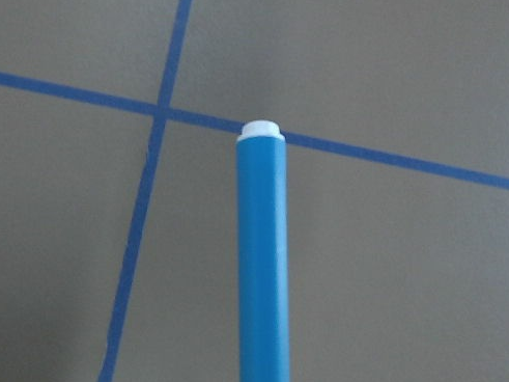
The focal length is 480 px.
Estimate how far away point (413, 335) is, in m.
0.388
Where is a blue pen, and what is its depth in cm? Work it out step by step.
Position in the image: (263, 290)
Edges: (239, 299), (287, 298)
Span in pixels = √((287 - 239)² + (299 - 298)²) = 48 px
Real span ≈ 1.4 cm
Distance = focal length × real span / span in pixels = 480 × 1.4 / 48 = 14.0 cm
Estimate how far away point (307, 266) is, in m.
0.381
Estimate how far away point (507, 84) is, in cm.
43.4
